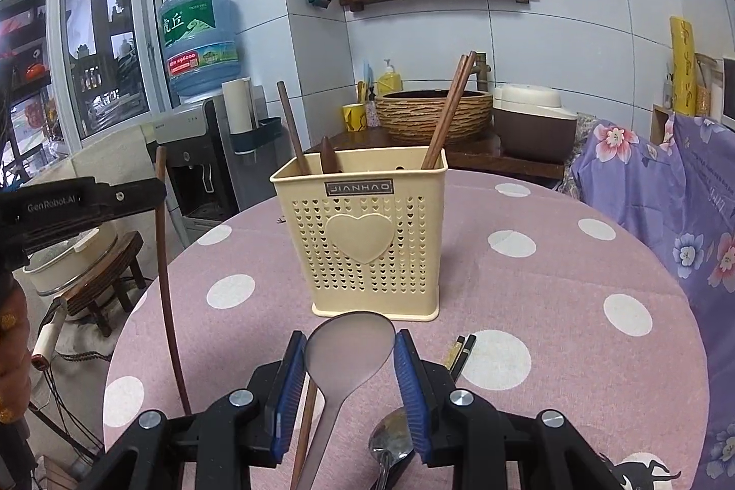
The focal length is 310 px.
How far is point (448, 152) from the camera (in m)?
0.77
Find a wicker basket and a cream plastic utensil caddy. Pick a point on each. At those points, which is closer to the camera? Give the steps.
Wicker basket: at (410, 113), depth ~ 78.6 cm
Cream plastic utensil caddy: at (365, 226), depth ~ 25.2 cm
Depths: 25.2 < 78.6
Answer: cream plastic utensil caddy
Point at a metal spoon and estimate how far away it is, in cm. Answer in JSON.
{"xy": [390, 442], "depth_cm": 19.1}
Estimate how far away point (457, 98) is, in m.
0.24
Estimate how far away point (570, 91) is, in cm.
82.1
